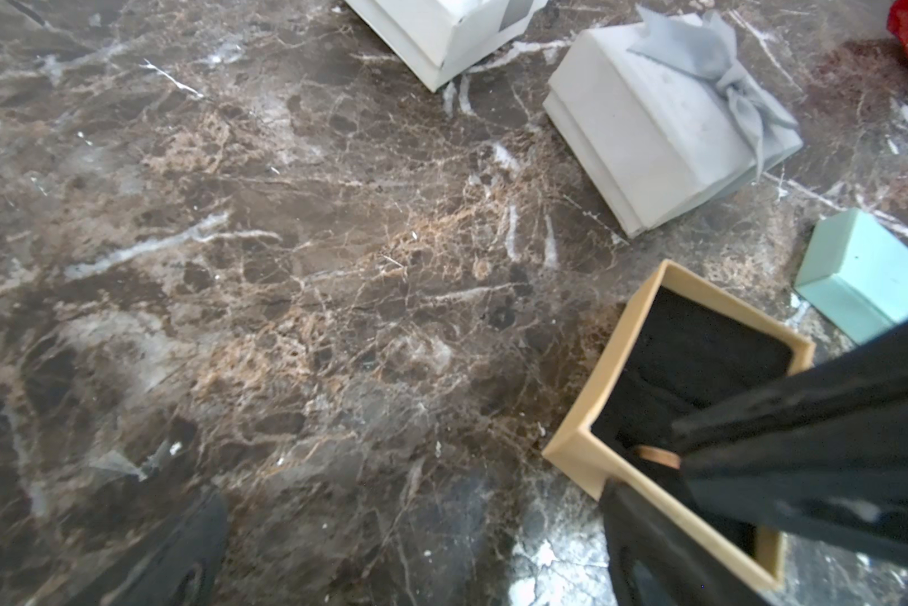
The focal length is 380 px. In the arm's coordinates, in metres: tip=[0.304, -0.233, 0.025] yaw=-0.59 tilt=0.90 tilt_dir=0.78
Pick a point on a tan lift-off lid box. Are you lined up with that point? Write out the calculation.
Tan lift-off lid box: pixel (583, 452)
Where the gripper would land, going straight down: (399, 498)
Offset right in the image ≈ 0.045 m
Offset up in the image ≈ 0.011 m
Image right, in the arm's axes = (cos(yaw), sin(yaw)) = (cos(-0.59), sin(-0.59)) = (0.831, -0.556)
Image up, in the arm's axes = (-sin(yaw), cos(yaw)) = (0.556, 0.831)
Move = offset right × image right + offset up × image up = 0.045 × (0.831, -0.556) + 0.011 × (0.556, 0.831) = (0.044, -0.016) m
Goal = tip + move = (0.304, -0.233) + (0.044, -0.016) = (0.348, -0.249) m
Length of the move = √(0.044² + (-0.016)²) = 0.047 m
Lined up (within 0.02 m)? 0.047 ≥ 0.02, so no
